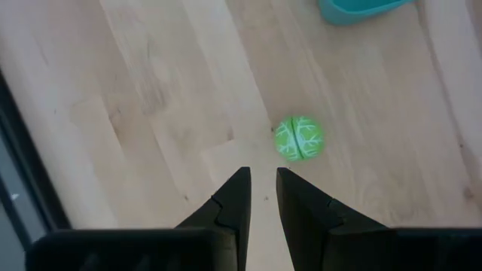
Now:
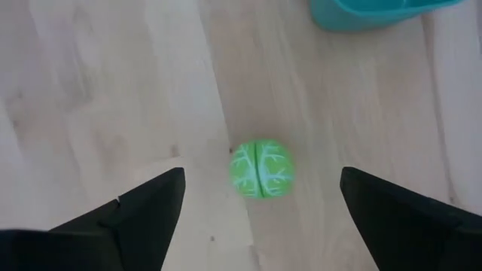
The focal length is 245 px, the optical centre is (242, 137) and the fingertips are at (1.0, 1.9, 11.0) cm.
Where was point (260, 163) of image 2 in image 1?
[297, 133]
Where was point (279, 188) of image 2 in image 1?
[313, 150]
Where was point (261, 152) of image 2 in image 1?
[297, 125]
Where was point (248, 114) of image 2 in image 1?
[282, 99]
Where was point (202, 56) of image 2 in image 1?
[241, 61]
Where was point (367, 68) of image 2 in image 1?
[371, 49]
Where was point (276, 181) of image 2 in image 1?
[310, 144]
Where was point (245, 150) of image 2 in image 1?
[285, 124]
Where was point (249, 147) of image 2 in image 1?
[288, 122]
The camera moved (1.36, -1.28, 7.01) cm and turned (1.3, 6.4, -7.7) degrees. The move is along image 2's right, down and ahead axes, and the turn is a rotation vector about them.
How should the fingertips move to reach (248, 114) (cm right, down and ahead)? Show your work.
Same point in image 1: (282, 99)
Lens distortion: small, but the shift is too small to rely on once the turn is undone
Depth ≈ 21.2 cm
Right of the camera = (x − centre x) × depth ÷ focal length = (248 − 242) × 21.2 ÷ 245 = 0.5 cm
Down from the camera = (y − centre y) × depth ÷ focal length = (114 − 137) × 21.2 ÷ 245 = -2.0 cm
From the fingertips = (right, down, depth) − fingertips = (0.5, -2.0, 21.2) − (1.0, 1.9, 11.0) = (-0.5, -3.9, 10.2) cm
Between the fingers? no
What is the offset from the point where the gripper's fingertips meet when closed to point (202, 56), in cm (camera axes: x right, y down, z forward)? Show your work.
Same point in image 1: (241, 61)
Lens distortion: small
With the camera's turn undone = (241, 61) rotated by (-1.3, -6.4, 7.7) degrees = (224, 65)
Disparity in x = 224 − 202 = 22 px
Pixels from centre = 224 − 242 = -18 px
Depth = (focal length × move right − pixels from centre × move ahead) ÷ disparity = (245 × 1.36 − (-18) × 7.01) ÷ 22 = (333.2 − (-126.18)) ÷ 22 = 459.38 ÷ 22 = 20.9 cm
Right of the camera = (x − centre x) × depth ÷ focal length = (202 − 242) × 20.9 ÷ 245 = -3.4 cm
Down from the camera = (y − centre y) × depth ÷ focal length = (56 − 137) × 20.9 ÷ 245 = -6.9 cm
From the fingertips = (right, down, depth) − fingertips = (-3.4, -6.9, 20.9) − (1.0, 1.9, 11.0) = (-4.4, -8.8, 9.9) cm
Between the fingers? no
